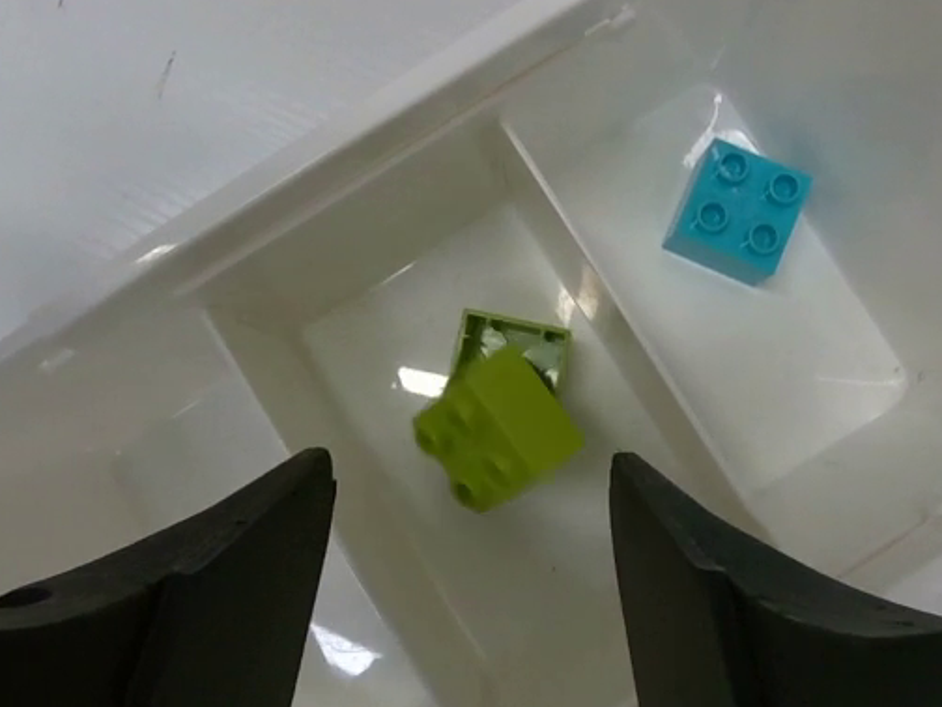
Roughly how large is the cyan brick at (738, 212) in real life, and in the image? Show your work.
Real span ≈ 3.6 cm
Edges: (713, 271), (762, 157)
Span in pixels = √((762 − 713)² + (271 − 157)²) = 124 px
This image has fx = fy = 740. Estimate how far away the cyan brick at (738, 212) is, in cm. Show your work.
Distance from the camera = focal length × real span / span in pixels = 740 × 3.6 / 124 = 21.5 cm
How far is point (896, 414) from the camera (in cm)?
22.3
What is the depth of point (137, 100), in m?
0.246
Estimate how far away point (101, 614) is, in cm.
6.8
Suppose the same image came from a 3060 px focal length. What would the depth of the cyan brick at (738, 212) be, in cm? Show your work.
Distance from the camera = focal length × real span / span in pixels = 3060 × 3.6 / 124 = 88.8 cm
